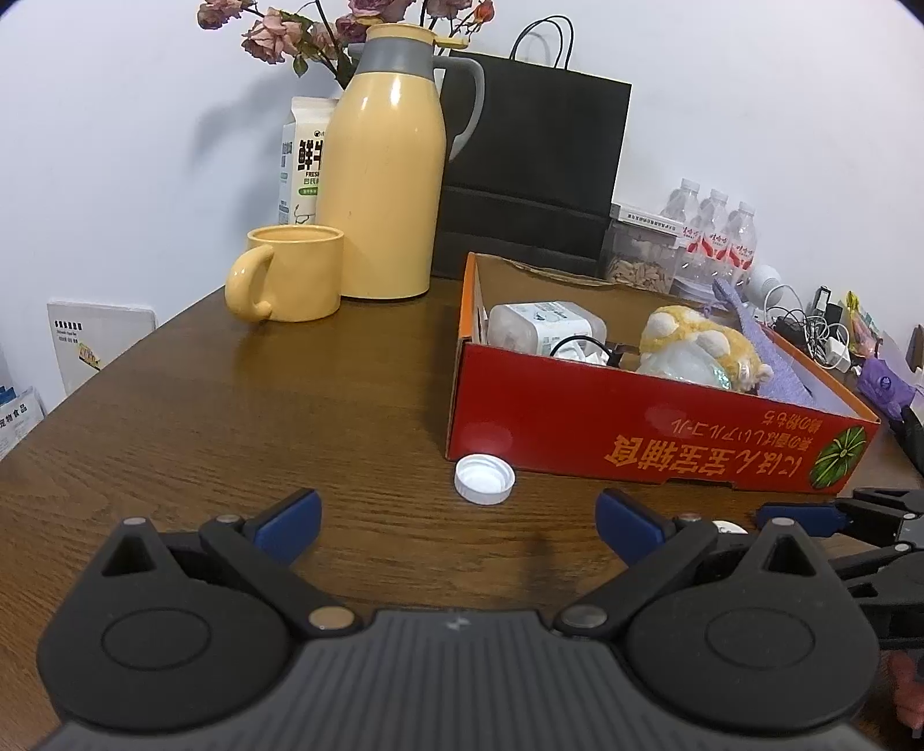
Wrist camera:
Tapping the yellow mug on its right edge sends it which way, away from the centre or toward the centre of the image?
Answer:
away from the centre
If you slide a sheet of paper down over the printed photo from its top edge, which of the white bottle cap at x=484, y=480 or the yellow thermos gets hidden first?
Answer:
the yellow thermos
If a ripple spread out evenly in all directions from the camera, which object would it pass first, the white bottle cap at x=484, y=480 or the yellow mug?
Answer:
the white bottle cap
Suppose you trimmed away the right half of the picture. Would most of the yellow mug remain?
Answer:
yes
